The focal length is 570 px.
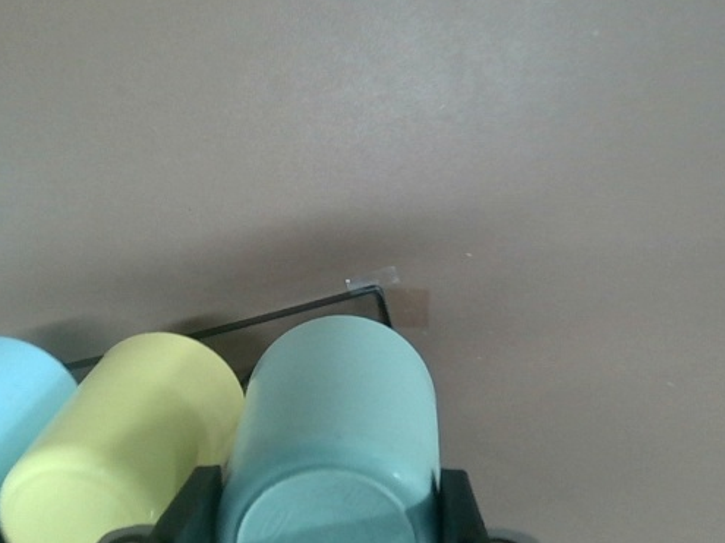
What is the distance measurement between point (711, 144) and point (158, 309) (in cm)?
33.2

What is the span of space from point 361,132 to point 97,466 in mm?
212

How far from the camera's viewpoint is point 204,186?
12.78 inches

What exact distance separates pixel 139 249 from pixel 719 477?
389mm

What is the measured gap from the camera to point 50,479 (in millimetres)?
185

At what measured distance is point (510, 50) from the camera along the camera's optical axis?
30.8cm

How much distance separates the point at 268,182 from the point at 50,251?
0.444 ft

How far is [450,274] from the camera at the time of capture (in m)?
0.332

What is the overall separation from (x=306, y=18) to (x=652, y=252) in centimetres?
23.6

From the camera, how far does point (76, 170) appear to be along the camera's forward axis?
32.4cm

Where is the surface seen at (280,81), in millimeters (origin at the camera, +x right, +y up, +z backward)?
(-45, 104, -313)

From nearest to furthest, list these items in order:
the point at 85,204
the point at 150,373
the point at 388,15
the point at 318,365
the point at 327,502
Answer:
1. the point at 327,502
2. the point at 318,365
3. the point at 150,373
4. the point at 388,15
5. the point at 85,204

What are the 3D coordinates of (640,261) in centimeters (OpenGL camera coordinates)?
(16.3, 0.6, -32.9)

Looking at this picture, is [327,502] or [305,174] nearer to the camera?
[327,502]

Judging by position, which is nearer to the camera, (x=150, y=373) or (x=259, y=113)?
(x=150, y=373)

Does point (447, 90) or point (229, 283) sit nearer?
point (447, 90)

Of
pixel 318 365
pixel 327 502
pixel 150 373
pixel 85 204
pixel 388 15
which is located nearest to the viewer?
pixel 327 502

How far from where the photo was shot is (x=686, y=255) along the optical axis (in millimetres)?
328

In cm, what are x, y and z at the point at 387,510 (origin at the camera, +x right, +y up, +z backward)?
(0.6, -5.7, -13.3)

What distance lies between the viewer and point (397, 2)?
1.000ft

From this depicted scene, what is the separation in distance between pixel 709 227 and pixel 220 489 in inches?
12.13

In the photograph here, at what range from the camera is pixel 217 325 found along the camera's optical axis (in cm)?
34.0

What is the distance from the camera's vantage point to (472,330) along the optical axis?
338mm
